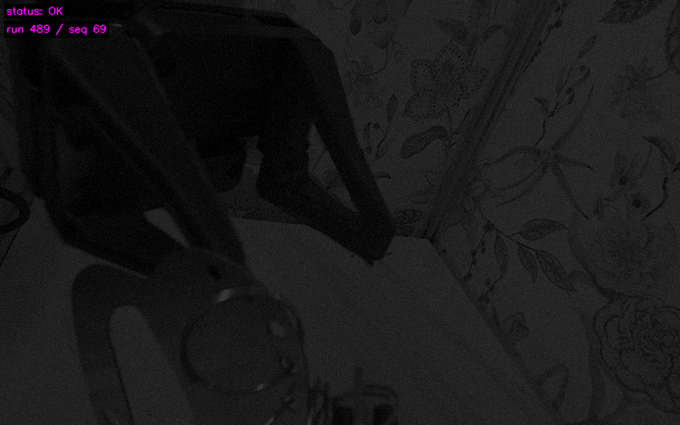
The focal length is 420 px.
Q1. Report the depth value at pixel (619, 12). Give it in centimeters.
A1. 61.8 cm

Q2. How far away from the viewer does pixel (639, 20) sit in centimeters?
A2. 59.2 cm

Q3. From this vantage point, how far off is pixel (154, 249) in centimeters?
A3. 12.6 cm

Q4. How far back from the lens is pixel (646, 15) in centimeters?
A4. 58.3 cm

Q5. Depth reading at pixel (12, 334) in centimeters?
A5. 44.7 cm

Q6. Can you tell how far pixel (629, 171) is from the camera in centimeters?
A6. 59.2 cm

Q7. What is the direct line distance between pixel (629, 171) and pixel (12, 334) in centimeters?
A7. 78.9 cm

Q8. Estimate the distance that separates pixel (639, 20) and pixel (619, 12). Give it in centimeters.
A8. 3.7 cm

